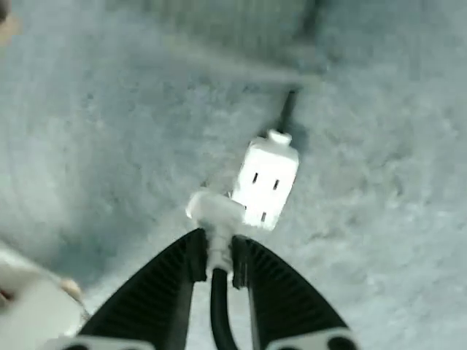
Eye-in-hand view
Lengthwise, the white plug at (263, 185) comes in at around 6 cm.
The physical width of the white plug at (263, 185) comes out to 3 cm.
